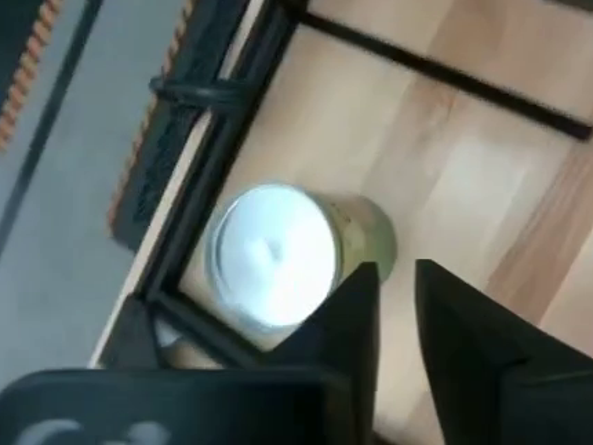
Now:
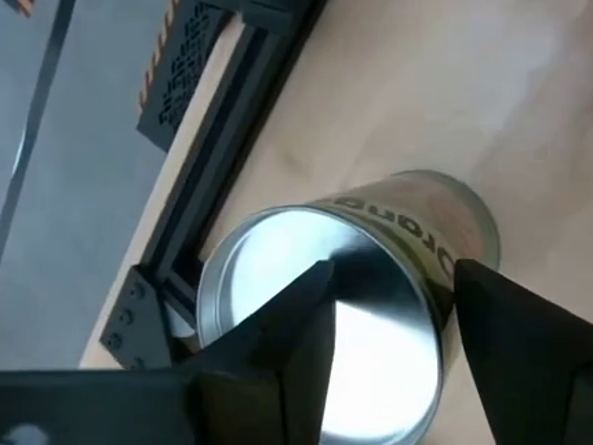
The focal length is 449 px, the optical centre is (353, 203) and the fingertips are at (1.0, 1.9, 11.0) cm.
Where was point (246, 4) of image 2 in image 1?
[213, 102]
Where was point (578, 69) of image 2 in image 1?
[409, 121]
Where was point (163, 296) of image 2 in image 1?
[153, 314]
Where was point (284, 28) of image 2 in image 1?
[237, 115]
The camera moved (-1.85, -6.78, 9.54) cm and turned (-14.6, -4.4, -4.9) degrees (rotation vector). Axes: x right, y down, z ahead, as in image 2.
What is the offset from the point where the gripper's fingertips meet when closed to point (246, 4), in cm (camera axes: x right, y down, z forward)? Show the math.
Same point in image 1: (213, 102)
Lens distortion: small
Without the rotation = (213, 102) rotated by (14.6, 4.4, 4.9) degrees = (253, -36)
Shift in y = -36 - 4 = -40 px
Pixels from centre = -36 - 203 = -239 px
Depth = (focal length × move down - pixels from centre × move ahead) / shift = (449 × (-6.78) - (-239) × 9.54) / (-40) = (-3044.22 - (-2280.06)) / (-40) = -764.16 / (-40) = 19.1 cm
Right of the camera = (x - centre x) × depth / focal length = (246 - 353) × 19.1 / 449 = -4.6 cm
Down from the camera = (y - centre y) × depth / focal length = (4 - 203) × 19.1 / 449 = -8.5 cm
Offset = (right, down, depth) - fingertips = (-4.6, -8.5, 19.1) - (1.0, 1.9, 11.0) = (-5.6, -10.4, 8.1) cm
Is that point where the fingertips would close? no
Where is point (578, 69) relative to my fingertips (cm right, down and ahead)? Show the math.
Same point in image 1: (409, 121)
Lens distortion: small
Without the rotation = (409, 121) rotated by (14.6, 4.4, 4.9) degrees = (464, -1)
Shift in x = 464 - 578 = -114 px
Pixels from centre = 464 - 353 = 111 px
Depth = (focal length × move right - pixels from centre × move ahead) / shift = (449 × (-1.85) - 111 × 9.54) / (-114) = (-830.65 - 1058.94) / (-114) = -1889.59 / (-114) = 16.6 cm
Right of the camera = (x - centre x) × depth / focal length = (578 - 353) × 16.6 / 449 = 8.3 cm
Down from the camera = (y - centre y) × depth / focal length = (69 - 203) × 16.6 / 449 = -5.0 cm
Offset = (right, down, depth) - fingertips = (8.3, -5.0, 16.6) - (1.0, 1.9, 11.0) = (7.3, -6.9, 5.6) cm
Is that point where the fingertips would close? no
